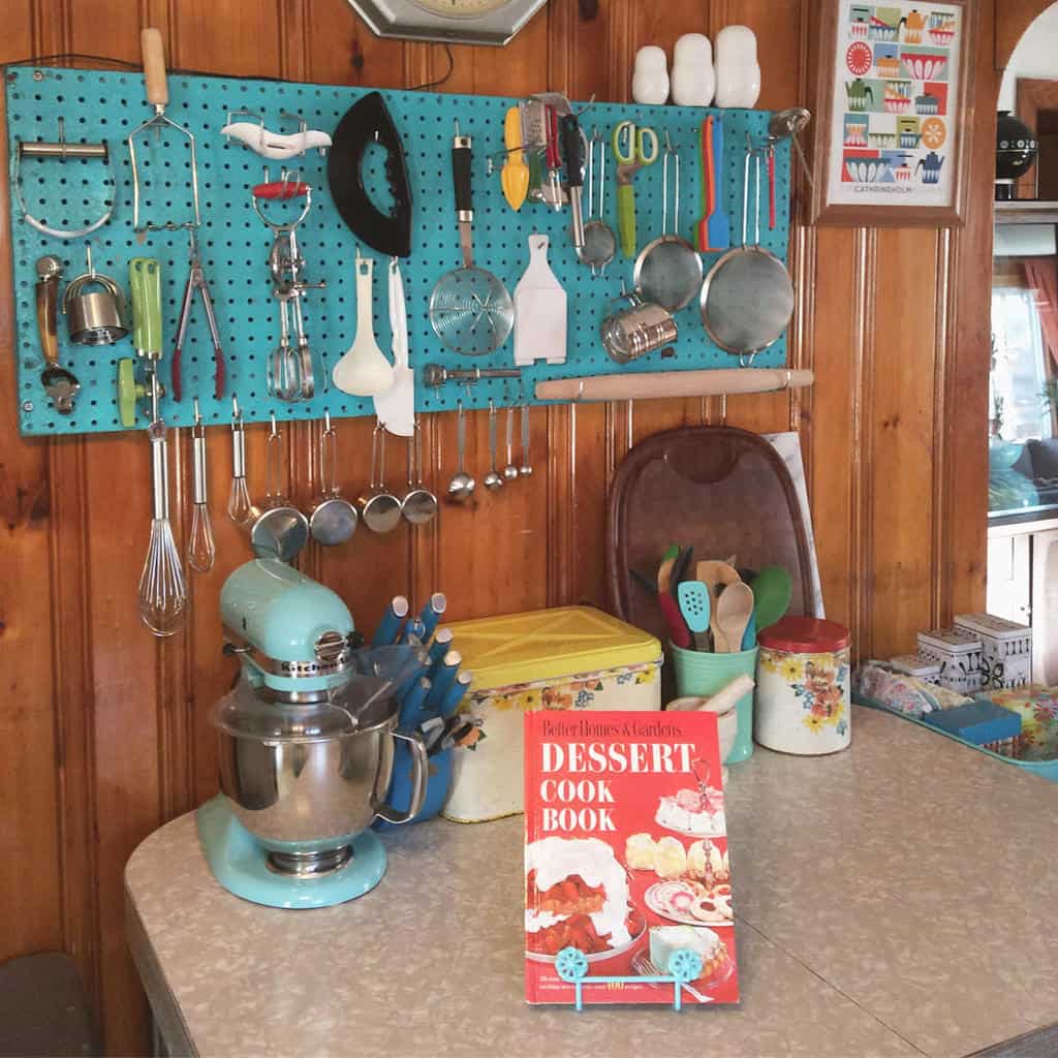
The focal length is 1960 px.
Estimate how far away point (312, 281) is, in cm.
236.8
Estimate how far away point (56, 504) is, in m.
2.273
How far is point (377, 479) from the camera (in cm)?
245.8
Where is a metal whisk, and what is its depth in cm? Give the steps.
Pixel: (161, 549)
Edge pixels: (155, 380), (163, 633)
Size in pixels = √((163 − 155)² + (633 − 380)²) = 253 px
Physical size ≈ 30.1 cm
Depth = focal length × physical size / size in pixels = 1960 × 30.1 / 253 = 233.2 cm
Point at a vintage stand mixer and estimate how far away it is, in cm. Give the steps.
Pixel: (303, 745)
Edge pixels: (297, 570), (306, 907)
Size in pixels = √((306 − 297)² + (907 − 570)²) = 337 px
Physical size ≈ 36.3 cm
Depth = focal length × physical size / size in pixels = 1960 × 36.3 / 337 = 211.1 cm
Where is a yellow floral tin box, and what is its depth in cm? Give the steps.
Pixel: (539, 682)
Edge pixels: (442, 813), (616, 619)
Size in pixels = √((616 − 442)² + (813 − 619)²) = 261 px
Physical size ≈ 31.3 cm
Depth = focal length × physical size / size in pixels = 1960 × 31.3 / 261 = 235.0 cm
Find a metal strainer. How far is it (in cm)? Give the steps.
Pixel: (470, 285)
Edge pixels: (457, 123), (474, 355)
Size in pixels = √((474 − 457)² + (355 − 123)²) = 233 px
Physical size ≈ 29.3 cm
Depth = focal length × physical size / size in pixels = 1960 × 29.3 / 233 = 246.5 cm
